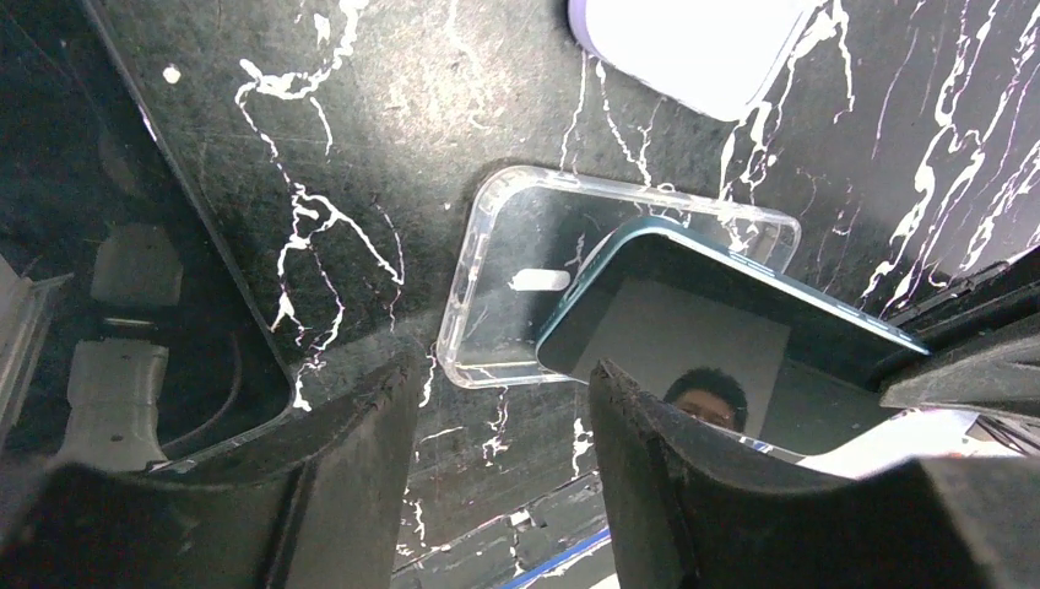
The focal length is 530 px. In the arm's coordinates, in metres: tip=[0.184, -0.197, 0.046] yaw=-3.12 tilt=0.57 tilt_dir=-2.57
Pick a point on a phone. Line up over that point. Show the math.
Phone: pixel (748, 349)
Spot straight below the gripper: (457, 307)
Gap right in the picture ≈ 0.089 m
Gap up in the picture ≈ -0.018 m
Picture right, in the arm's axes = (cos(yaw), sin(yaw)) = (cos(-3.12), sin(-3.12)) = (-1.000, -0.022)
Picture up, in the arm's axes = (-sin(yaw), cos(yaw)) = (0.022, -1.000)
Move = gap right × picture right + gap up × picture up = 0.089 × (-1.000, -0.022) + (-0.018) × (0.022, -1.000) = (-0.089, 0.016) m
Goal = tip + move = (0.184, -0.197) + (-0.089, 0.016) = (0.095, -0.181) m
Distance to move = √((-0.089)² + 0.016²) = 0.090 m
Lined up already (within 0.02 m)? 0.090 ≥ 0.02, so no
